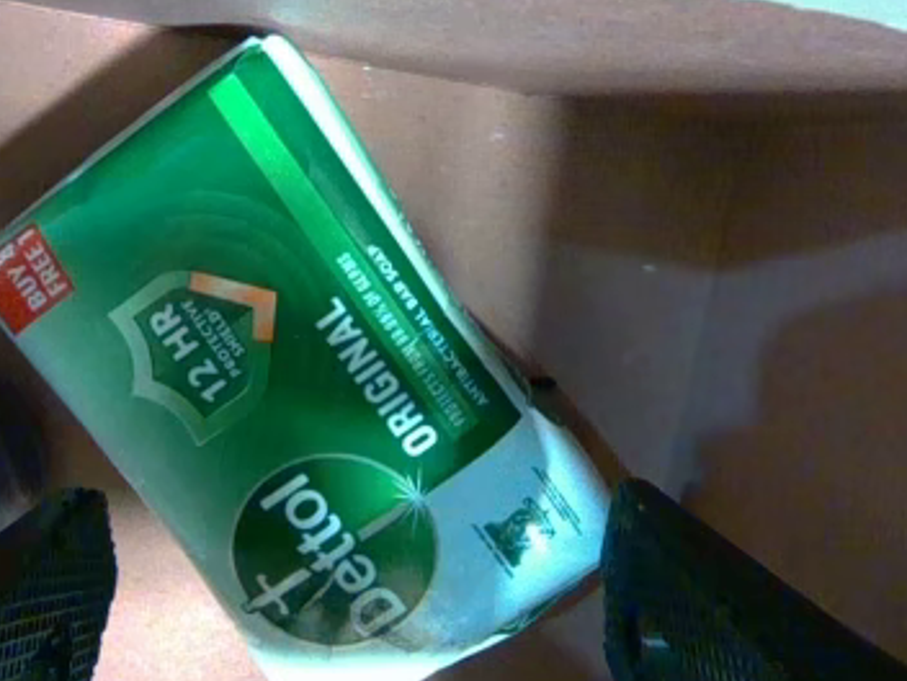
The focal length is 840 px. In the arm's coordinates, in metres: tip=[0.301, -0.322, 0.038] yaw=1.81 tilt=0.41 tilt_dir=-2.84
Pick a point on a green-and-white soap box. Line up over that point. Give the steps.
Green-and-white soap box: at (253, 372)
Where the gripper would land: (331, 484)
Error right in the picture: about -0.010 m
Error up in the picture: about 0.015 m
Picture right, in the arm's axes = (cos(yaw), sin(yaw)) = (cos(1.81), sin(1.81)) = (-0.237, 0.972)
Picture up, in the arm's axes = (-sin(yaw), cos(yaw)) = (-0.972, -0.237)
Move = error right * picture right + error up * picture up = -0.010 * (-0.237, 0.972) + 0.015 * (-0.972, -0.237) = (-0.012, -0.013) m
Goal = tip + move = (0.301, -0.322) + (-0.012, -0.013) = (0.289, -0.335) m
Length of the move = sqrt((-0.012)^2 + (-0.013)^2) = 0.018 m
Lined up before the move (within 0.02 m)? 0.018 < 0.02, so yes
